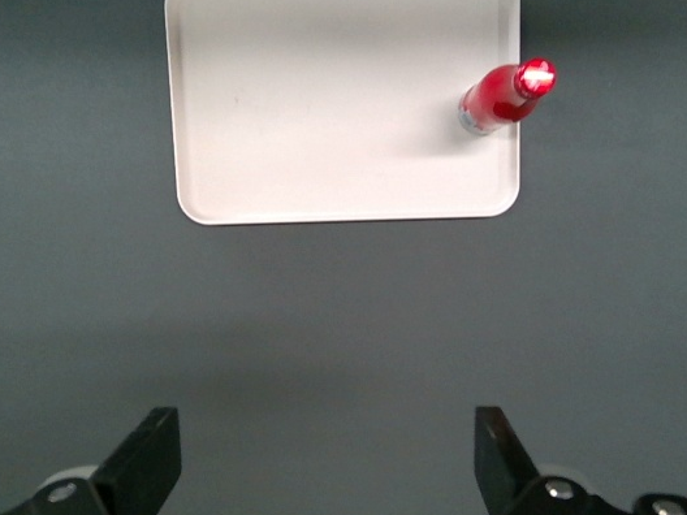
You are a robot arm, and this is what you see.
(1) Where in the image do you see the bottle, and how far from the camera (in inches)?
Solution: column 504, row 95, 16 inches
(2) How far does the tray at column 322, row 100 lie from the point of view of this shot? A rough figure will do.
Solution: 21 inches
